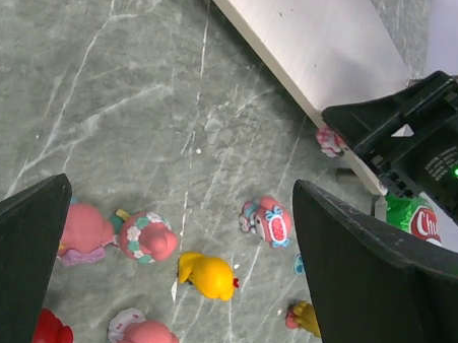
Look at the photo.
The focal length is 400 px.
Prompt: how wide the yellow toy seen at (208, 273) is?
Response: 3.4 centimeters.

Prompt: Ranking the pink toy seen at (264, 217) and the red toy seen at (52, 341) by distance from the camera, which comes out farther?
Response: The pink toy.

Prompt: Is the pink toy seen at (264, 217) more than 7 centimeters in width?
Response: No.

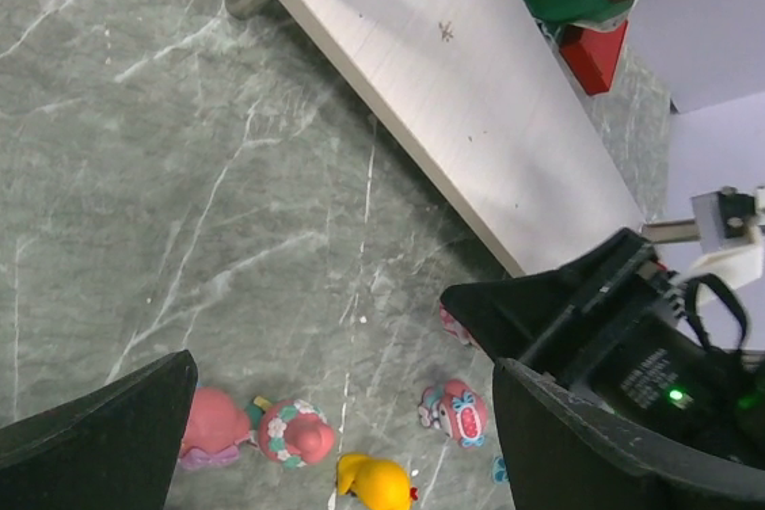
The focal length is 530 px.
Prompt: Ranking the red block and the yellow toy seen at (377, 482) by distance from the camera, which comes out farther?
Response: The red block.

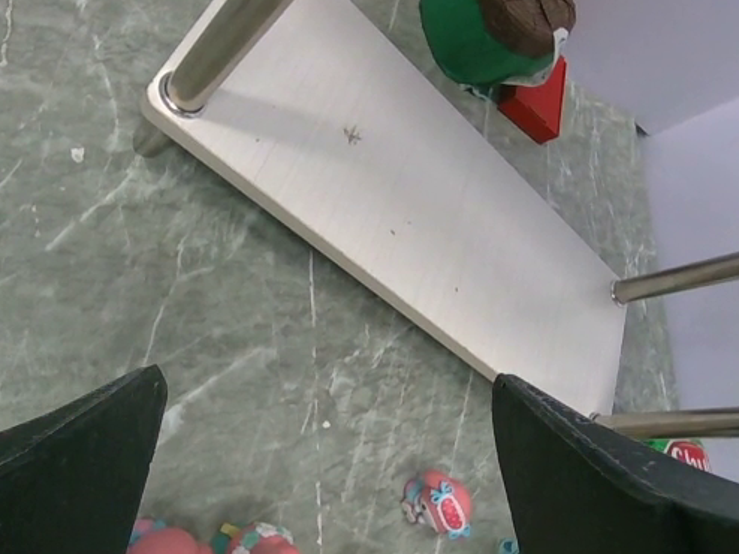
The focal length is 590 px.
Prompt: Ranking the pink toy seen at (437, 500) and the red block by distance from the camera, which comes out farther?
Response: The red block.

